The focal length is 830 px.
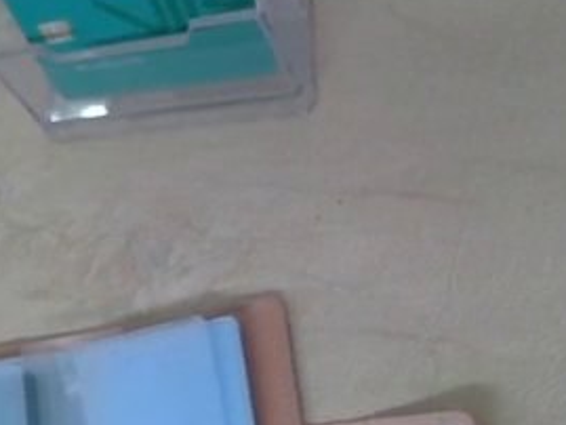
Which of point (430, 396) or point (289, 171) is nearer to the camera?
point (430, 396)

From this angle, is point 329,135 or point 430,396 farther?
point 329,135

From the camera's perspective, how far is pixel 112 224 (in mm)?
299

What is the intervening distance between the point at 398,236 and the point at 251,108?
0.069 m

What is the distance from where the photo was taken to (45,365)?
290mm

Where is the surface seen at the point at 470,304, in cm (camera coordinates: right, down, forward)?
(5.6, 2.7, 25.5)

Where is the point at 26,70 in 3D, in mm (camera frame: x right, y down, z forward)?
(-99, -55, 313)

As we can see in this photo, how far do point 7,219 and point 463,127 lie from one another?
17.4 cm

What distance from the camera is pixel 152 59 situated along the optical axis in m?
0.281

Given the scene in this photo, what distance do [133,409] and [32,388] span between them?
0.141 feet

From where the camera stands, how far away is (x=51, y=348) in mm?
299

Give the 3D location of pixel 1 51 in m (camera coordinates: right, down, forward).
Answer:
(-0.104, -0.060, 0.300)

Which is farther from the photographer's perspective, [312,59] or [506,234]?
[312,59]

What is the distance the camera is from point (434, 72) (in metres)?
0.270

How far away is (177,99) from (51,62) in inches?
1.83

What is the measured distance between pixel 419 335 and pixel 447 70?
3.35 inches

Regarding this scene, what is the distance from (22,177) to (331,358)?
0.459 feet

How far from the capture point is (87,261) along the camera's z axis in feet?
0.986

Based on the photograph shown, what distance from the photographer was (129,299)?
29.3cm

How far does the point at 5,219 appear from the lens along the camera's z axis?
31.6cm

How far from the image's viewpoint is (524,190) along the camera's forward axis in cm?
25.4
